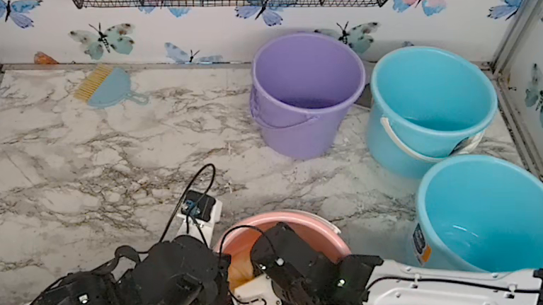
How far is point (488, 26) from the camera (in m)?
1.182
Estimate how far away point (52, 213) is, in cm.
99.6
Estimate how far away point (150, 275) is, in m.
0.523
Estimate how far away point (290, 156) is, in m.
1.074
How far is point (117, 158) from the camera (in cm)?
107.4
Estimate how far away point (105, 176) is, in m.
1.049
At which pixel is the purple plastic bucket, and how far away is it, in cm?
(304, 90), 96.4 cm
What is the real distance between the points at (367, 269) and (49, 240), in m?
0.592
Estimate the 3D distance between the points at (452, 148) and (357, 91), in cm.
19.5
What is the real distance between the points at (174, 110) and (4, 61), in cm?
44.0
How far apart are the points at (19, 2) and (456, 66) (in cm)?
89.3
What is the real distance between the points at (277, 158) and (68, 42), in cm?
54.7
